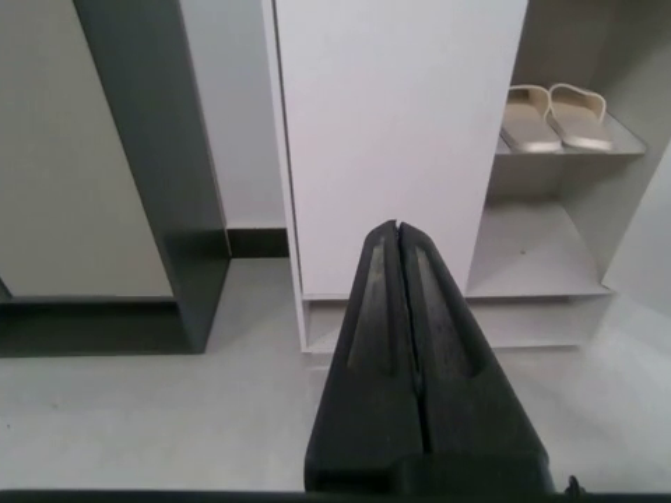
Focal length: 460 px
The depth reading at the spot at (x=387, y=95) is 0.510 m.
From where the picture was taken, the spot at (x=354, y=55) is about 0.485 m away.
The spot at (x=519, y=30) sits 0.464 m from the camera.
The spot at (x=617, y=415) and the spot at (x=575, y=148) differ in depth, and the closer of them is the spot at (x=575, y=148).
